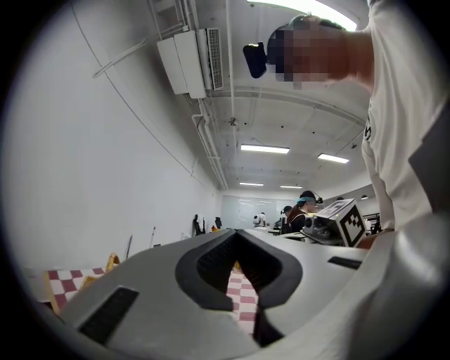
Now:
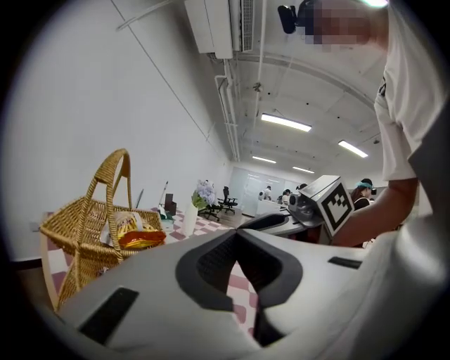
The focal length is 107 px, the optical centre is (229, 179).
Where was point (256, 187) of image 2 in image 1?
[248, 211]
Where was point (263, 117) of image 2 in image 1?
[242, 147]
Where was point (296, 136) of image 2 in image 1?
[277, 157]
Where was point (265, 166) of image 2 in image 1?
[254, 189]
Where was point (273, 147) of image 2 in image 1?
[258, 170]
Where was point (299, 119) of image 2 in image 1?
[276, 143]
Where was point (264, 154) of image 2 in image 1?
[251, 178]
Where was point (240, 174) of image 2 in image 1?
[230, 201]
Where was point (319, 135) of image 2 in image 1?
[298, 152]
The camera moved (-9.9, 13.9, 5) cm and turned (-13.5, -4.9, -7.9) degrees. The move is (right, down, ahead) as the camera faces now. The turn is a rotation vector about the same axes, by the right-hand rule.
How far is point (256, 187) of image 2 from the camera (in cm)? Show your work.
Same point in image 1: (248, 211)
Lens distortion: small
With the camera's turn undone = (248, 211) rotated by (13.5, 4.9, 7.9) degrees = (254, 188)
Shift in x = 254 - 256 = -2 px, too small to triangulate
Depth ≈ 445.7 cm
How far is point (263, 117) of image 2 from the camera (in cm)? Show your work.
Same point in image 1: (242, 147)
Lens distortion: too large to triangulate
Depth ≈ 197.0 cm
